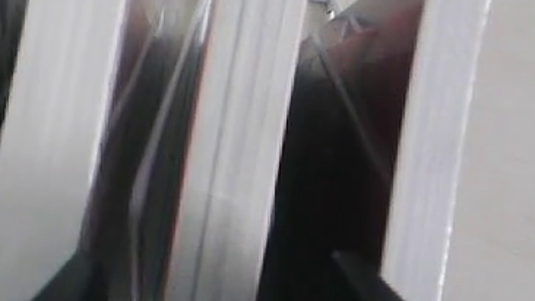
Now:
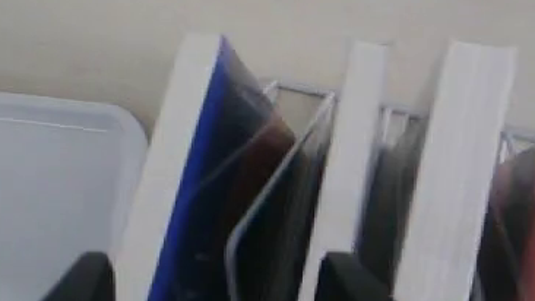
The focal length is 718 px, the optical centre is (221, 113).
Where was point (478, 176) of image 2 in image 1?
[105, 16]
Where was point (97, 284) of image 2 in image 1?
on the gripper
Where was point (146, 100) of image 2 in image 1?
out of view
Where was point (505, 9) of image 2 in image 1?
out of view
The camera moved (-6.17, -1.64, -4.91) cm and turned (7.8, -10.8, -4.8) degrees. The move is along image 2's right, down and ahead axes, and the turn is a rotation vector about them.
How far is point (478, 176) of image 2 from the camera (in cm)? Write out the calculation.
Same point in image 1: (105, 16)
Lens distortion: small
Without the rotation = (105, 16) rotated by (-7.8, 10.8, 4.8) degrees = (246, 112)
Shift in x = 246 - 478 = -232 px
Pixels from centre = 246 - 221 = 25 px
Depth = (focal length * move right - pixels from centre * move ahead) / shift = (718 * (-6.17) - 25 * (-4.91)) / (-232) = (-4430.06 - (-122.75)) / (-232) = -4307.31 / (-232) = 18.6 cm
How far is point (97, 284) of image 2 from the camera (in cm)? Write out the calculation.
Same point in image 1: it moves with the camera, so can't triangulate
Depth by eye ~ 10.2 cm
